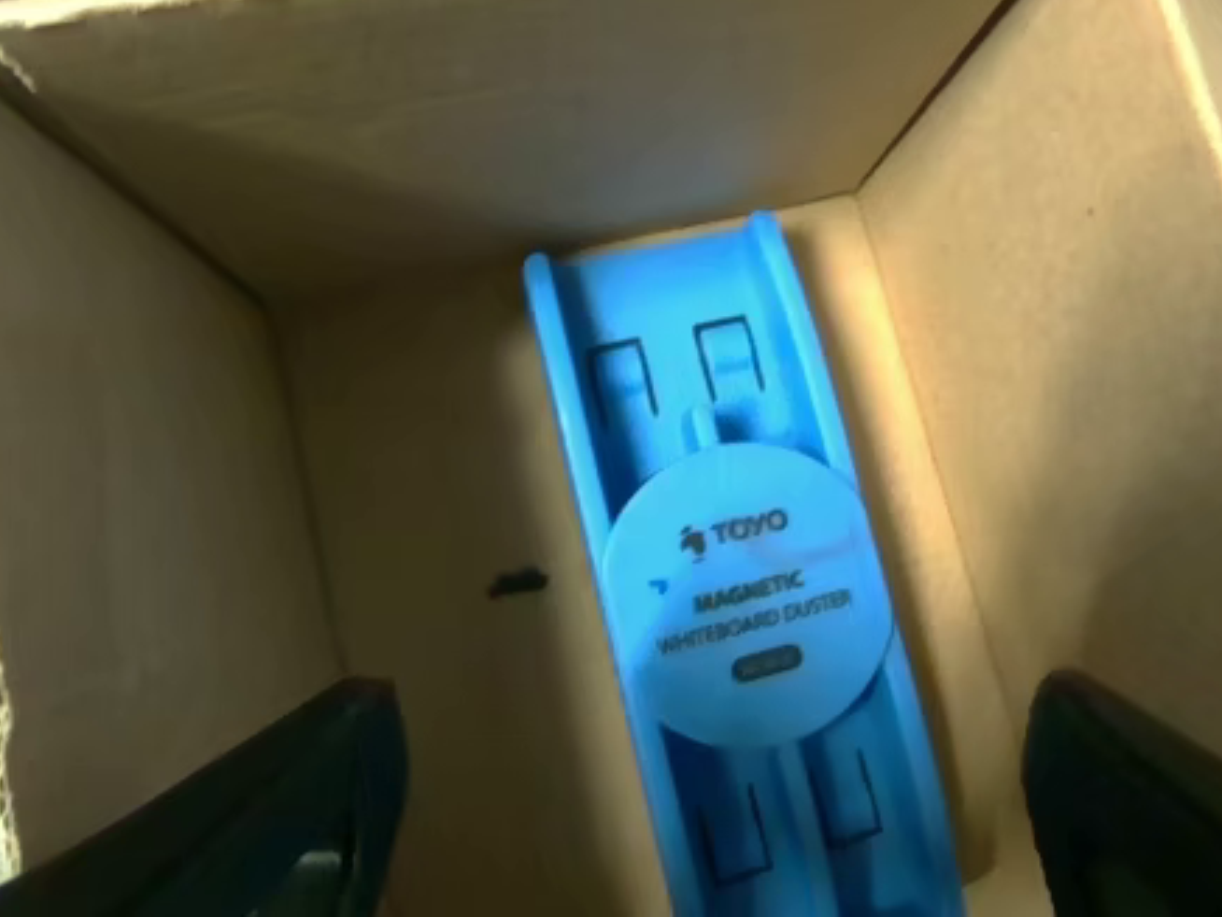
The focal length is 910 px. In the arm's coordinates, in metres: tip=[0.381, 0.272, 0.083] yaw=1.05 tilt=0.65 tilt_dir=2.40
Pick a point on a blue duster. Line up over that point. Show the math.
Blue duster: pixel (744, 640)
Where the gripper would land: (644, 685)
Offset right in the picture ≈ 0.017 m
Offset up in the picture ≈ 0.008 m
Picture right, in the arm's axes = (cos(yaw), sin(yaw)) = (cos(1.05), sin(1.05)) = (0.498, 0.867)
Picture up, in the arm's axes = (-sin(yaw), cos(yaw)) = (-0.867, 0.498)
Move = offset right × picture right + offset up × picture up = 0.017 × (0.498, 0.867) + 0.008 × (-0.867, 0.498) = (0.002, 0.019) m
New position = tip + move = (0.381, 0.272) + (0.002, 0.019) = (0.383, 0.291) m
Length of the move = √(0.002² + 0.019²) = 0.019 m
Lined up to begin with (within 0.02 m)? 0.019 < 0.02, so yes
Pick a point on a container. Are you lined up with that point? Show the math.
Container: pixel (130, 329)
Where the gripper would land: (644, 685)
Offset right in the picture ≈ -0.071 m
Offset up in the picture ≈ 0.048 m
Picture right, in the arm's axes = (cos(yaw), sin(yaw)) = (cos(1.05), sin(1.05)) = (0.498, 0.867)
Picture up, in the arm's axes = (-sin(yaw), cos(yaw)) = (-0.867, 0.498)
Move = offset right × picture right + offset up × picture up = -0.071 × (0.498, 0.867) + 0.048 × (-0.867, 0.498) = (-0.077, -0.038) m
New position = tip + move = (0.381, 0.272) + (-0.077, -0.038) = (0.304, 0.234) m
Length of the move = √((-0.077)² + (-0.038)²) = 0.086 m
Lined up (within 0.02 m)? 0.086 ≥ 0.02, so no
